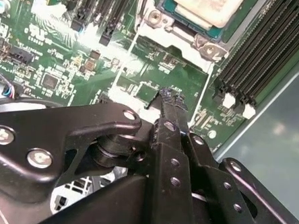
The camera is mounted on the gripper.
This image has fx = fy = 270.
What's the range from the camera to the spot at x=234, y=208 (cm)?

8.3 cm

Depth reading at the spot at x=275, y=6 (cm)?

18.6 cm

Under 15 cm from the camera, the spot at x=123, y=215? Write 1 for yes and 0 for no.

1

